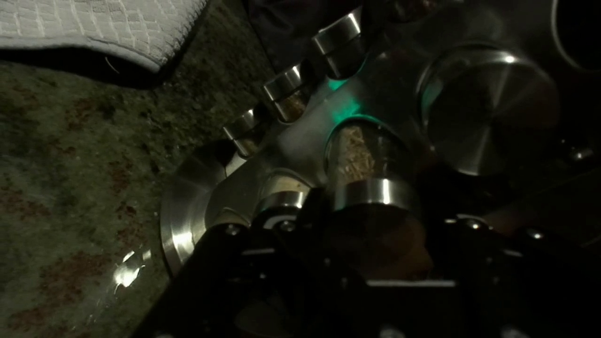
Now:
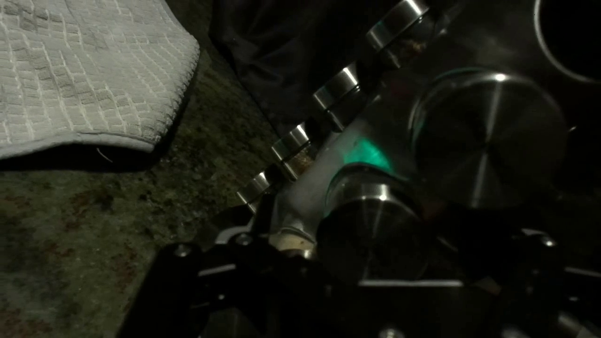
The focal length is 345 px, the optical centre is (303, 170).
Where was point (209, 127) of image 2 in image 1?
[214, 61]
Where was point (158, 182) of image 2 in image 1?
[159, 104]
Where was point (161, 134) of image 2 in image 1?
[168, 57]
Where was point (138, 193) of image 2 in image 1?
[139, 110]
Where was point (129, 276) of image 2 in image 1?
[124, 183]
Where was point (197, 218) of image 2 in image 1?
[192, 144]
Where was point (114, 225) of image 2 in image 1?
[114, 134]
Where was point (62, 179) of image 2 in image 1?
[68, 81]
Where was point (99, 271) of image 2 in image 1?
[97, 172]
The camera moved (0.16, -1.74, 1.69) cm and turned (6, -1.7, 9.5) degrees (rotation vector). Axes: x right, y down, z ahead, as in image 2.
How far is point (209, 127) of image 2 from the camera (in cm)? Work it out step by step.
Match in image 1: (214, 61)
Lens distortion: small
Corrected for the turn = (214, 61) rotated by (-6, 1.7, -9.5) degrees = (214, 115)
Parallax in y = 115 - 127 = -12 px
Pixels from centre = 115 - 170 = -55 px
Depth = (focal length × move down - pixels from centre × move ahead) / parallax = (345 × (-1.74) - (-55) × 1.69) / (-12) = (-600.3 - (-92.95)) / (-12) = -507.35 / (-12) = 42.3 cm
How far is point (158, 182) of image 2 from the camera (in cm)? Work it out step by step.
Match in image 1: (159, 104)
Lens distortion: small
Corrected for the turn = (159, 104) rotated by (-6, 1.7, -9.5) degrees = (167, 164)
Parallax in y = 164 - 182 = -18 px
Pixels from centre = 164 - 170 = -6 px
Depth = (focal length × move down - pixels from centre × move ahead) / parallax = (345 × (-1.74) - (-6) × 1.69) / (-18) = (-600.3 - (-10.14)) / (-18) = -590.16 / (-18) = 32.8 cm
